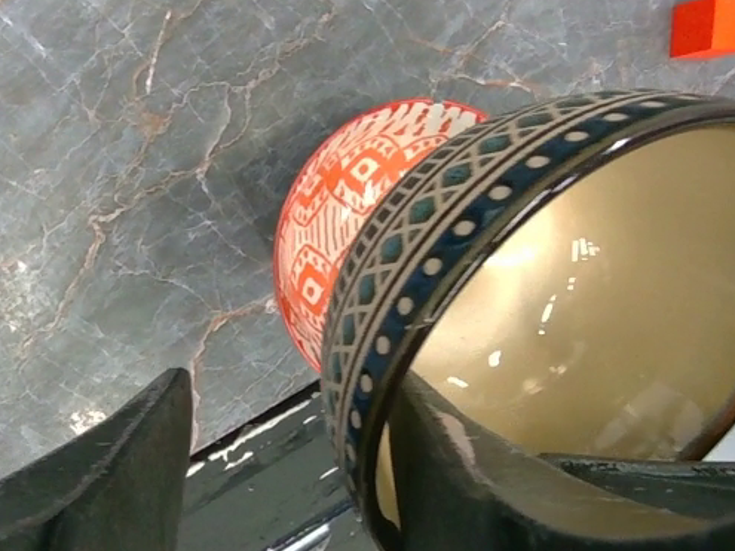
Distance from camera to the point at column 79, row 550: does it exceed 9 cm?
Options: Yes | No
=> No
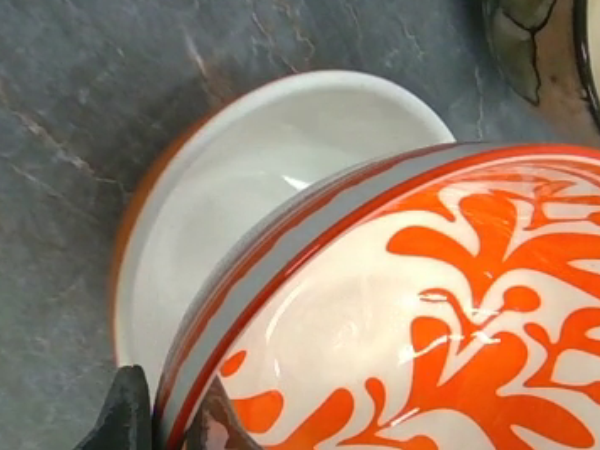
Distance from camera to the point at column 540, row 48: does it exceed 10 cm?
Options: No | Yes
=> Yes
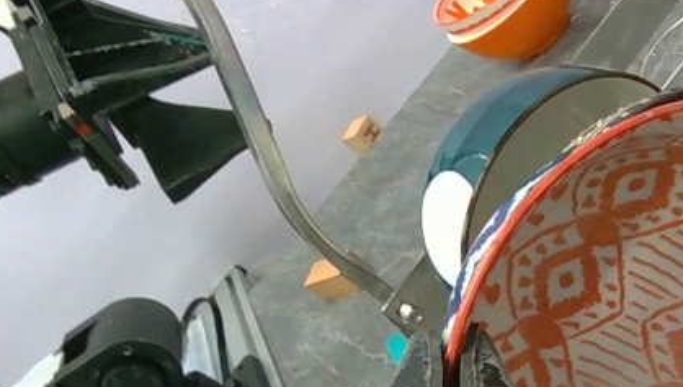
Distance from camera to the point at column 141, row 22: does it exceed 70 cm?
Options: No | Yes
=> No
